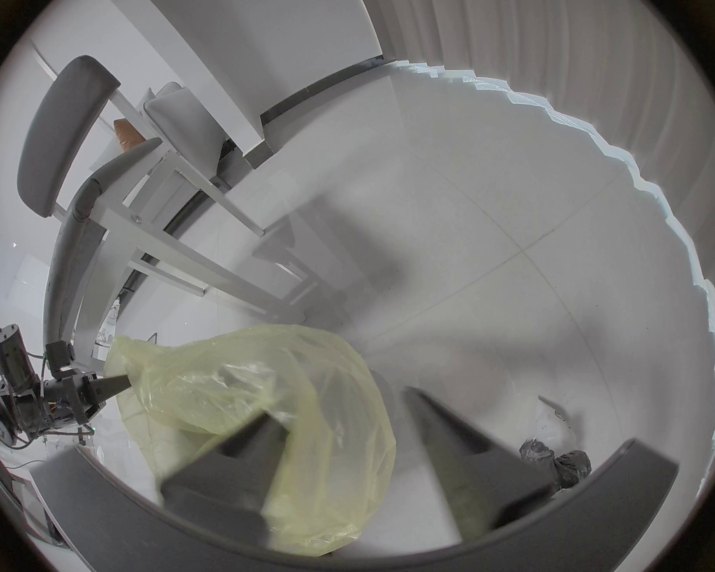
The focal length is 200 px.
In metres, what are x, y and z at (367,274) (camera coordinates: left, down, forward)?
(-0.023, -0.026, 0.445)

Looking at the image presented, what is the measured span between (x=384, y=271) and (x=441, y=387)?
255 millimetres

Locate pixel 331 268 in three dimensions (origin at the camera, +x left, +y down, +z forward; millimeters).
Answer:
(64, -44, 485)

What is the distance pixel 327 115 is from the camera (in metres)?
0.903

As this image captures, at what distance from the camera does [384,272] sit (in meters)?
0.432

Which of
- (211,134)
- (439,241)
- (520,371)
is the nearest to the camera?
(520,371)

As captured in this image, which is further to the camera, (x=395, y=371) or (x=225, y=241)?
(x=225, y=241)

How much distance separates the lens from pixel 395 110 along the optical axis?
27.93 inches

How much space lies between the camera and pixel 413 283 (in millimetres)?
402

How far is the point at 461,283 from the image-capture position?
368 millimetres

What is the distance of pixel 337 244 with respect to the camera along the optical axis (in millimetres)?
507

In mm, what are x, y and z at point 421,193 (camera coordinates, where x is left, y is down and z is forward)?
(-166, -236, 482)

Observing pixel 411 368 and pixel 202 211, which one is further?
pixel 202 211

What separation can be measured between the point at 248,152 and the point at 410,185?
85.7 cm

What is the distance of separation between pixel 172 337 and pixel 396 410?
89.0cm

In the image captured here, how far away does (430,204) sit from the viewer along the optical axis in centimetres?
46.0

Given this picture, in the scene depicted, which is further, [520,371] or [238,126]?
[238,126]

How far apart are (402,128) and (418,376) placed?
0.804 metres

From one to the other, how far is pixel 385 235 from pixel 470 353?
1.019 feet

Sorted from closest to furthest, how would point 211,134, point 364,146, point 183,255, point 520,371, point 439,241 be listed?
point 183,255 → point 520,371 → point 439,241 → point 364,146 → point 211,134

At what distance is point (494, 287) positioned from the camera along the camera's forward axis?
1.127 feet

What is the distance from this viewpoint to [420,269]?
408 millimetres

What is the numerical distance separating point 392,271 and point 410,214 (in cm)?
15.8
